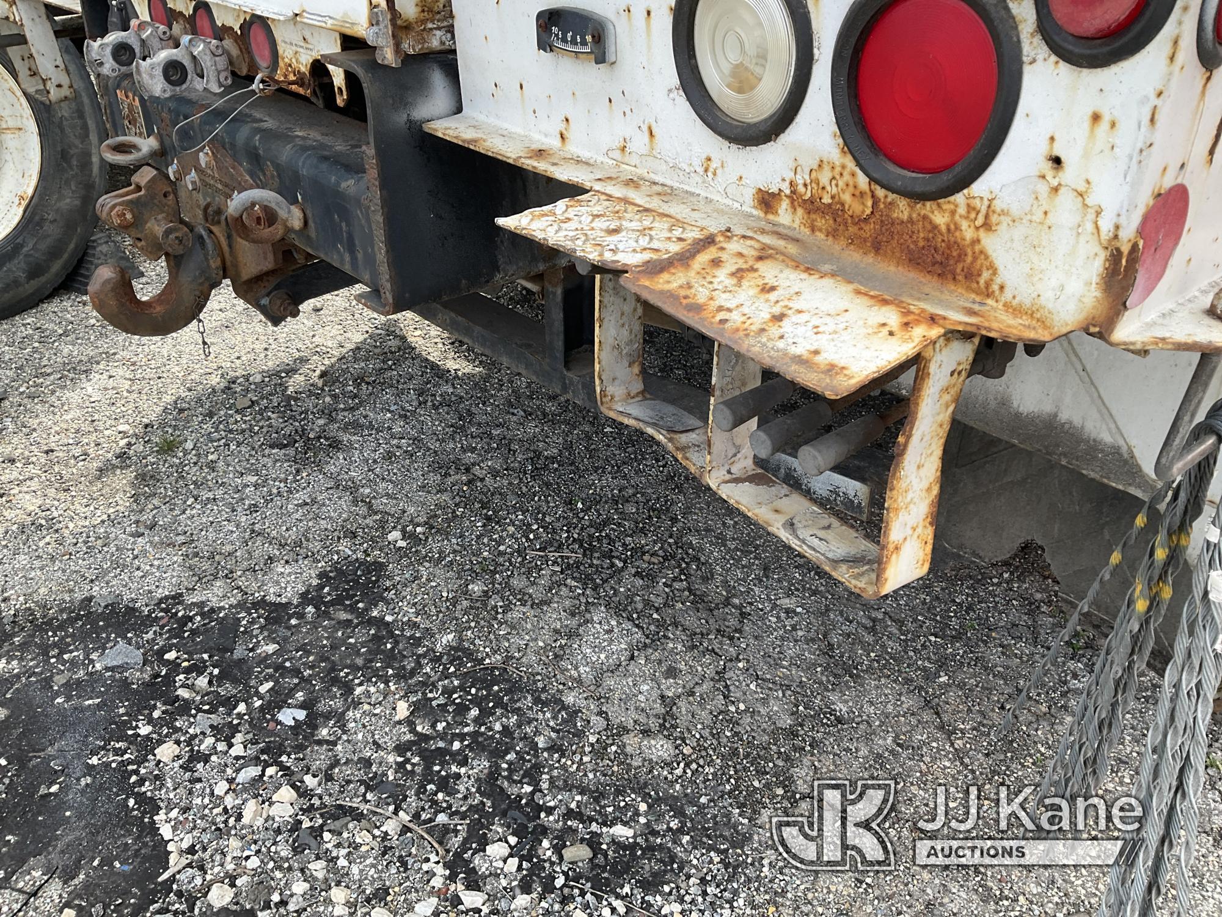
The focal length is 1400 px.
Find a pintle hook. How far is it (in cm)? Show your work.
Pixel: (170, 296)
Edges: (99, 314), (222, 265)
Apparent span = √((222 − 99)² + (314 − 265)²) = 132 px
True span ≈ 19.0 cm
Depth = focal length × true span / apparent span = 1400 × 19.0 / 132 = 201.5 cm
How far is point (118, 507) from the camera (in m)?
2.37
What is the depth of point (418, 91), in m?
1.79
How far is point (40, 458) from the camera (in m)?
2.52
